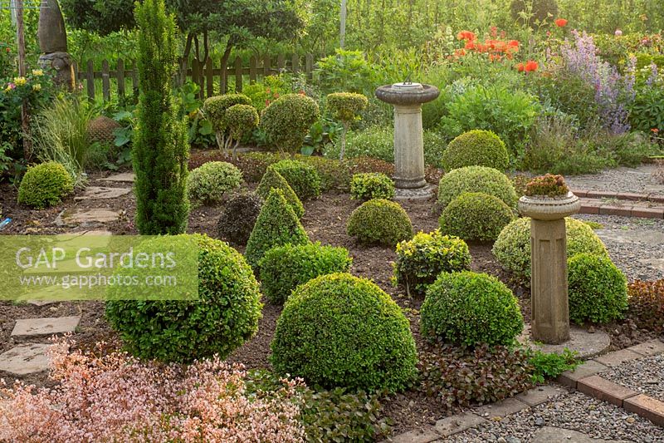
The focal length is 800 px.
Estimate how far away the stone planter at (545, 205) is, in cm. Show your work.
Edge pixels: (518, 209), (580, 203)
Physical size ≈ 36.6 cm
Size in the image = √((580 - 518)² + (209 - 203)²) = 62 px
Depth = focal length · physical size / size in the image = 800 · 36.6 / 62 = 472.3 cm
